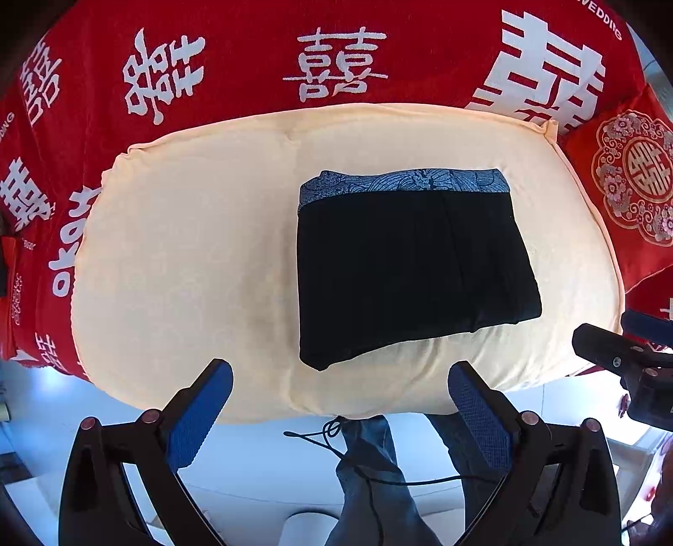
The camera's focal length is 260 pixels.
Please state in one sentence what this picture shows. The picture shows a folded black cloth with a blue patterned edge lying on a cream cushion, with red fabric behind it and gripper jaws in the foreground.
What's the spatial distance between the cream cushion @ column 189, row 252 and the red bedcover @ column 236, row 72 in m? roughly 0.321 metres
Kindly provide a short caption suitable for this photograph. A folded black cloth resting on a cream cushion.
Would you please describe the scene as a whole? A folded black cloth with a blue patterned band rests on a large cream cushion, which is surrounded by red fabric bearing white characters. Black gripper parts with blue textured pads appear in the foreground. Below the cushion, a person's legs in blue trousers and a dark cable are visible against a pale floor.
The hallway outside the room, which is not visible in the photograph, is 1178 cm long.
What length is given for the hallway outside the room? 1178 cm
What is the direct line distance between the point at column 441, row 109 and the point at column 191, row 278 in m? approx 0.544 metres
